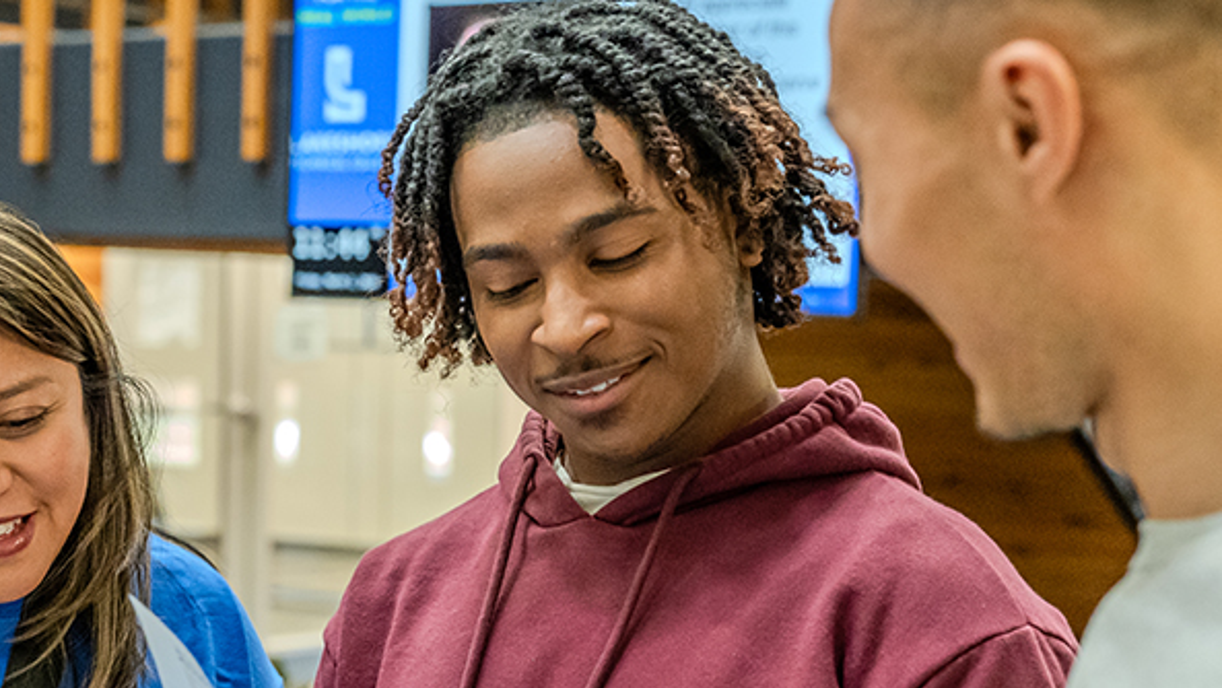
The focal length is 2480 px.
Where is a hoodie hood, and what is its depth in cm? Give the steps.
Position in the image: (718, 474)
Edge pixels: (483, 598), (874, 408)
Apparent size = sqrt((874 - 483)**2 + (598 - 408)**2) = 435 px
Actual size ~ 20.5 cm
Distance = focal length * actual size / apparent size = 2480 * 20.5 / 435 = 116.9 cm
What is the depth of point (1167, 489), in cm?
82.4
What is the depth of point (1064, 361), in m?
0.835
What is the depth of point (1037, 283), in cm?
83.2
